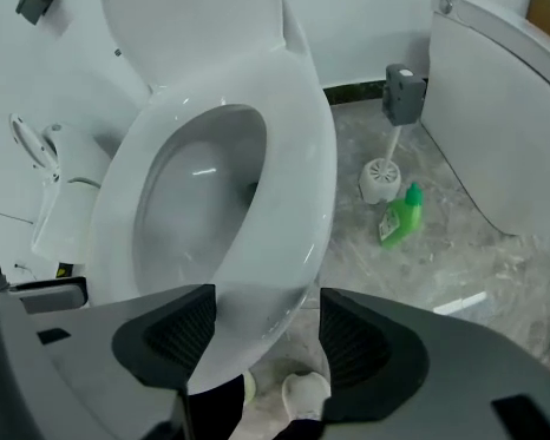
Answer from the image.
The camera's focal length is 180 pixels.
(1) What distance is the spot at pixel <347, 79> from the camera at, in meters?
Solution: 0.583 meters
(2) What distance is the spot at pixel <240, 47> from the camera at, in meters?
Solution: 0.243 meters
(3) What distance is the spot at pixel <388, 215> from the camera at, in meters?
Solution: 0.367 meters
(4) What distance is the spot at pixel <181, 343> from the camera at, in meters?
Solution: 0.063 meters
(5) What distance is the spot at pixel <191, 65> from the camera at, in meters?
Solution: 0.261 meters
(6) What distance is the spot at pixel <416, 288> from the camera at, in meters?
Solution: 0.398 meters
